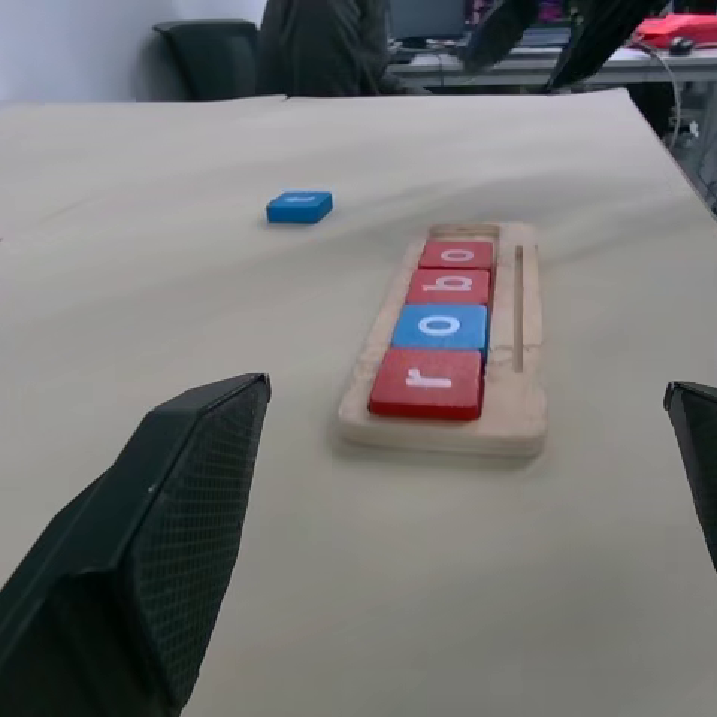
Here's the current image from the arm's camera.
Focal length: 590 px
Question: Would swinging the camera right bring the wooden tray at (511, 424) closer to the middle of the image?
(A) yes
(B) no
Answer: A

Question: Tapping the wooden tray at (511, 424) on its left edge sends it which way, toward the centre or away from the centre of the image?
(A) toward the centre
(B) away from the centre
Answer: B

